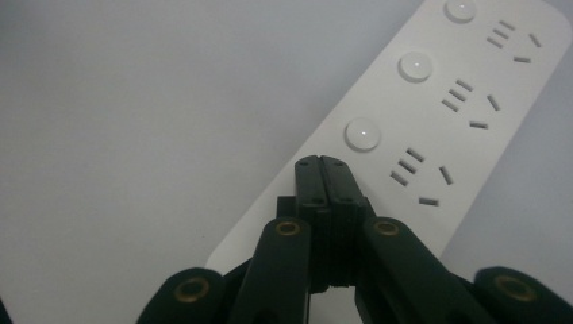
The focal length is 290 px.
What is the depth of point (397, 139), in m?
0.13
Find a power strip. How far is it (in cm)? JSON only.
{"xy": [439, 114], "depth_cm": 13.1}
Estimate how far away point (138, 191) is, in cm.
15.1
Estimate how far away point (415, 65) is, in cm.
13.7
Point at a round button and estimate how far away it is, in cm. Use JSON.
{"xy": [361, 134], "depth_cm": 12.7}
